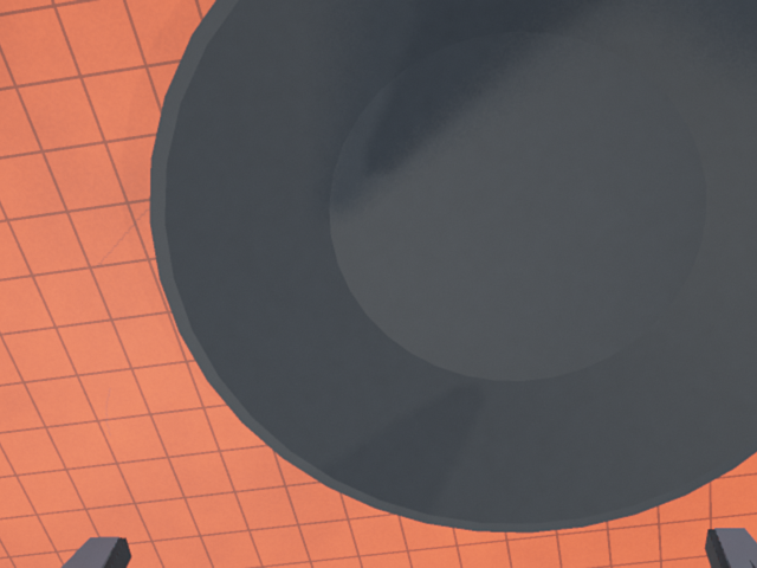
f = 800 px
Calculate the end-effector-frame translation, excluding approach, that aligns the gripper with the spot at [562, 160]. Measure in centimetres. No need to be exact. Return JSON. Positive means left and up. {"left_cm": -3, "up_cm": 4}
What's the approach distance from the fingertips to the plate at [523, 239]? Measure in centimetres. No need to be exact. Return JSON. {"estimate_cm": 7}
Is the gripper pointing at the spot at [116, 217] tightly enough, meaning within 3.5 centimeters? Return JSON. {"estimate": false}
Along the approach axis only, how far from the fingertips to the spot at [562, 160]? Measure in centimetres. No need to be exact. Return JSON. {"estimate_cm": 7}
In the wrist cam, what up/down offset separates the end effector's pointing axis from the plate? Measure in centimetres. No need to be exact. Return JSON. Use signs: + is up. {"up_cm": 2}
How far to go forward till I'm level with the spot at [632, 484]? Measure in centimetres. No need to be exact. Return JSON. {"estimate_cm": 6}
